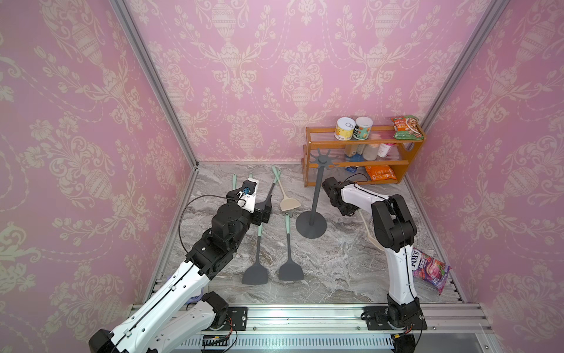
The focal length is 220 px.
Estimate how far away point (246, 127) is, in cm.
108.1
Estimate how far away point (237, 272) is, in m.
0.858
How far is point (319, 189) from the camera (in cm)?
78.7
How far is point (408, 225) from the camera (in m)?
0.589
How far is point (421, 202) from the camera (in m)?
1.111
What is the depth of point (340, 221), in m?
0.999
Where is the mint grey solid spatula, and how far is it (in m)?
(292, 270), 0.835 m
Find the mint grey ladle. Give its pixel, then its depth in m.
(256, 274), 0.855 m
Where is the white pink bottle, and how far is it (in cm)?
(384, 148), 98.5 cm
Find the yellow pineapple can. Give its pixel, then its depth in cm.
(344, 131), 87.4 cm
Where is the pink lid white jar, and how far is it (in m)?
(370, 151), 1.007 m
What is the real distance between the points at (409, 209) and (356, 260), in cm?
38.8
